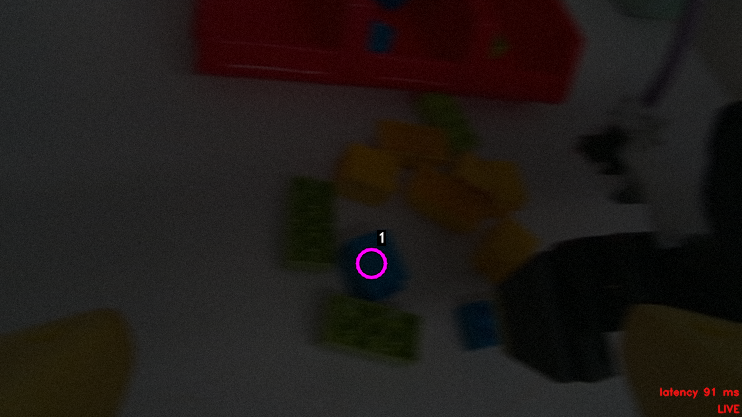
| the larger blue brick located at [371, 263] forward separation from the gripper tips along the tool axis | 19.3 centimetres. |
